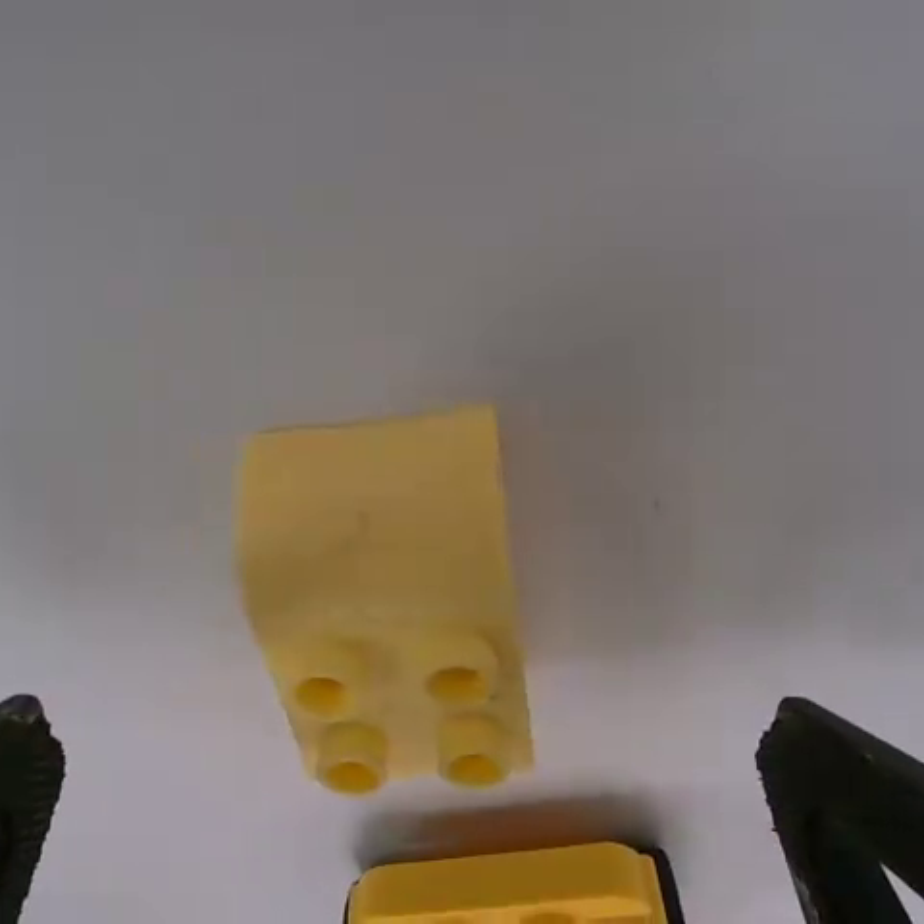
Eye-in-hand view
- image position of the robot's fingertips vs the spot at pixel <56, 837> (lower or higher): higher
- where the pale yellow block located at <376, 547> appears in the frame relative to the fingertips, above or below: above
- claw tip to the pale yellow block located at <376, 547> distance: 2.8 cm
